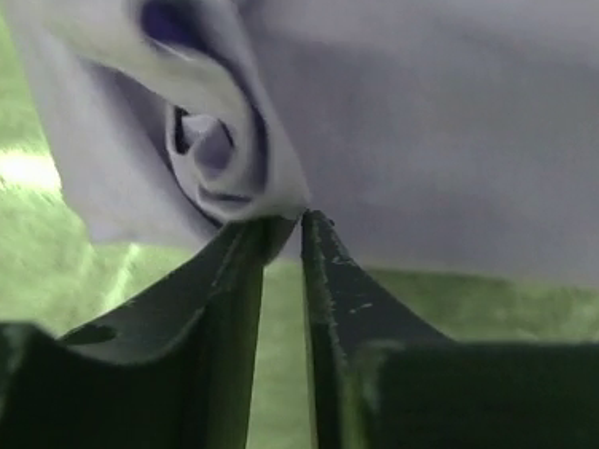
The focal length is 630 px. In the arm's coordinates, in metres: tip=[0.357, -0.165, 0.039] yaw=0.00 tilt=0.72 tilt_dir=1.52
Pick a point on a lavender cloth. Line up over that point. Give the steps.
Lavender cloth: pixel (494, 7)
Spot straight below the gripper: (282, 216)
Offset right in the picture ≈ 0.056 m
Offset up in the picture ≈ 0.052 m
Picture right, in the arm's axes = (cos(yaw), sin(yaw)) = (cos(0.00), sin(0.00)) = (1.000, 0.000)
Picture up, in the arm's axes = (-sin(yaw), cos(yaw)) = (0.000, 1.000)
Move = offset right × picture right + offset up × picture up = 0.056 × (1.000, 0.000) + 0.052 × (0.000, 1.000) = (0.056, 0.052) m
Target = tip + move = (0.357, -0.165) + (0.056, 0.052) = (0.413, -0.113) m
Length of the move = √(0.056² + 0.052²) = 0.076 m
Lined up before the move (within 0.02 m)? 0.076 ≥ 0.02, so no
